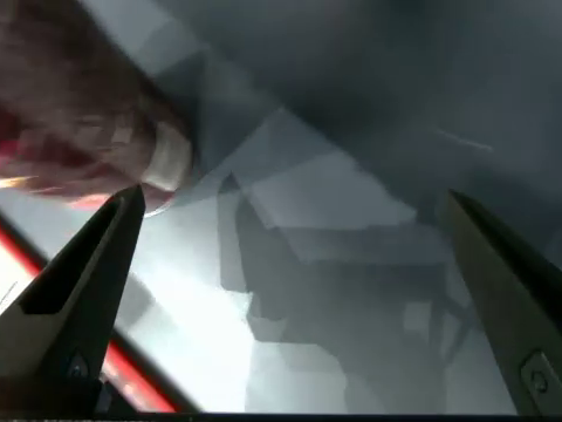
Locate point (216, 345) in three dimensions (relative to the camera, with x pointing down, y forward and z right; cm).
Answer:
(6.8, 19.3, -3.3)

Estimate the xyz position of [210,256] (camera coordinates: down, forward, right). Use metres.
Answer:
(0.024, 0.200, -0.038)

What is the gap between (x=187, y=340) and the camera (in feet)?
0.636

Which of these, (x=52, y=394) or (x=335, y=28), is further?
(x=335, y=28)

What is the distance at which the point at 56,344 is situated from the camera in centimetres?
6.7

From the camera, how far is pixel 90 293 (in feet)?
0.265

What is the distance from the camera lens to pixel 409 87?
8.26 inches

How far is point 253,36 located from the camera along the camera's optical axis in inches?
8.55

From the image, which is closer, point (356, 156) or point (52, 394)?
point (52, 394)

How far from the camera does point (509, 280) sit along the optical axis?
8.7cm

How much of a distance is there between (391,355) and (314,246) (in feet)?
0.213

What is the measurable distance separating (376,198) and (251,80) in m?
0.095

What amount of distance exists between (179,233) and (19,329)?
13.5 cm

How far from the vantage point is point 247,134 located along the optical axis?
20.9cm

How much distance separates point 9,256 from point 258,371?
0.149m

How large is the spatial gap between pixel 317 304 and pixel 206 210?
76 mm

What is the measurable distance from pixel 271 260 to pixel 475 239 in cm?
11.4

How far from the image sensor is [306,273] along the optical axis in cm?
19.7

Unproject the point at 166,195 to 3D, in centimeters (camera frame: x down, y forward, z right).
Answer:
(-0.8, 19.1, -5.8)

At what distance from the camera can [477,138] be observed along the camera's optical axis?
204mm
